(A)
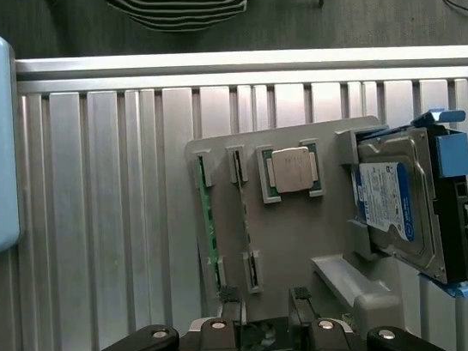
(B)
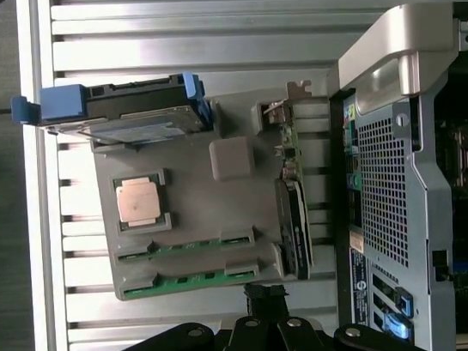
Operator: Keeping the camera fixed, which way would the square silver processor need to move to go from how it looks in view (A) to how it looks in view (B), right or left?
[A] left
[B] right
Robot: [A] left
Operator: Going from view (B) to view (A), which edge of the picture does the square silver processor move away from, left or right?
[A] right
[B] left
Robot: [B] left
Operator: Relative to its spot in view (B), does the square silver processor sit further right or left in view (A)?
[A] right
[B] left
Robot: [A] right
